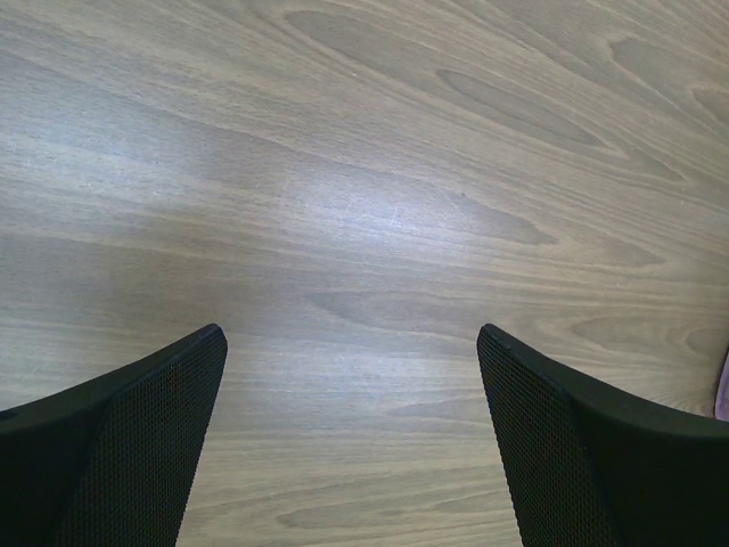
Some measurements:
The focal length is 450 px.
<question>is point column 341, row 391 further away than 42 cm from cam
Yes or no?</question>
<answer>no</answer>
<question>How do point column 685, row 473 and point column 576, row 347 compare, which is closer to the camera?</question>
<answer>point column 685, row 473</answer>
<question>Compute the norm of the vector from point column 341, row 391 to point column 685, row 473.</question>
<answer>23.0 cm</answer>
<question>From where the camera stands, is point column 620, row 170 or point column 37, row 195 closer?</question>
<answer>point column 37, row 195</answer>
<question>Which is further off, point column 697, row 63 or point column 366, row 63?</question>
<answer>point column 697, row 63</answer>
